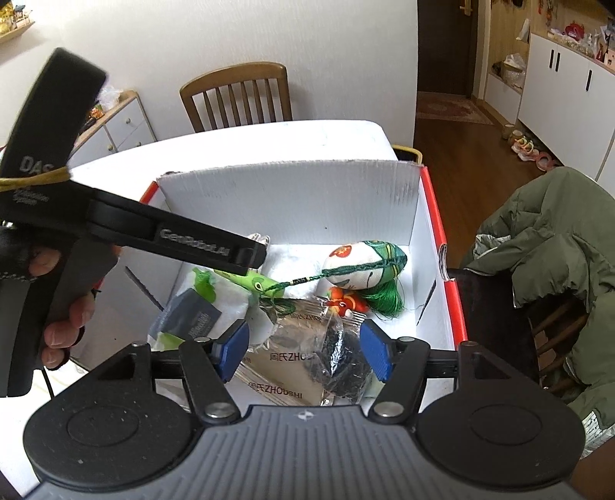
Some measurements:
* **point (481,129) ↔ the foil packet at (288,369) distance:** 2512 mm
* **point (146,294) distance from point (437,69):** 2975 mm
* **closest between the foil packet at (288,369) and point (433,94):** the foil packet at (288,369)
* **point (437,69) camera depth:** 2119 mm
* **point (481,129) distance to camera:** 1895 mm
* **depth of point (318,86):** 1072 mm
